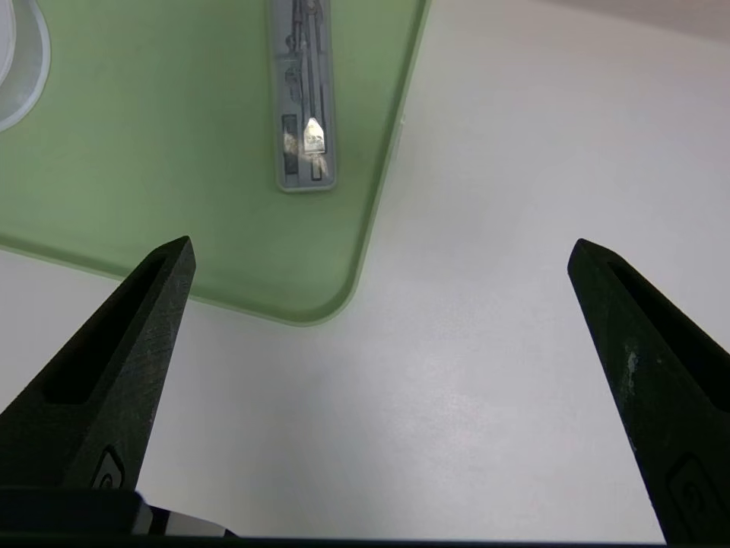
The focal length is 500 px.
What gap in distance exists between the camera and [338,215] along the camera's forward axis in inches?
11.92

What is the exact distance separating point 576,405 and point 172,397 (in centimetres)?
25.5

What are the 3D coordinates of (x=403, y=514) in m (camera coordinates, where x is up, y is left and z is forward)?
(-0.154, -0.024, 0.317)

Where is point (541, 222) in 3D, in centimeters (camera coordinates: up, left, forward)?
(3.1, -10.7, 30.8)

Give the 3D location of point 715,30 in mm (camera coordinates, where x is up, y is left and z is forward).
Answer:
(145, -209, 306)

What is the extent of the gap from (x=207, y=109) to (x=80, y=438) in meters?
0.270

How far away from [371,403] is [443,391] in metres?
0.046

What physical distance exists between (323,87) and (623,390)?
0.241 metres

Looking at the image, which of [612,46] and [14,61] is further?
[612,46]

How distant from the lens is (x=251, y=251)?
303 millimetres

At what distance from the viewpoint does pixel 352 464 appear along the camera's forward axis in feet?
1.030

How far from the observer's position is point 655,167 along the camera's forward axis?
30.8cm

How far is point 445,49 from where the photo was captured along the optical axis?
30.1 centimetres

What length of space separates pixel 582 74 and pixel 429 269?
0.488 ft

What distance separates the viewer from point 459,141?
0.304 m

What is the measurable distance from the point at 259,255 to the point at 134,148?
10.2cm

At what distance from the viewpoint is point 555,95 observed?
0.304 m

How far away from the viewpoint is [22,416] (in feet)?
0.218

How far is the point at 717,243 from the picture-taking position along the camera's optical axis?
12.28 inches
